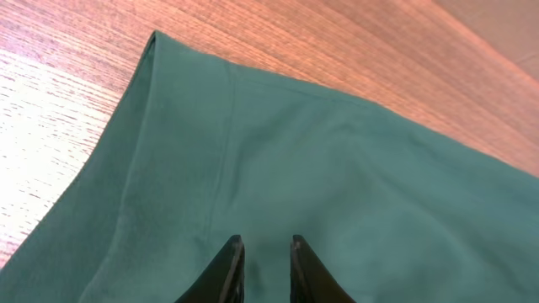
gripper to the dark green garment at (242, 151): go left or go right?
left

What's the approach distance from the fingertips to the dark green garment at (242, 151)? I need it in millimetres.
70

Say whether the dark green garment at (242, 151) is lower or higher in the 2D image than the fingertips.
higher

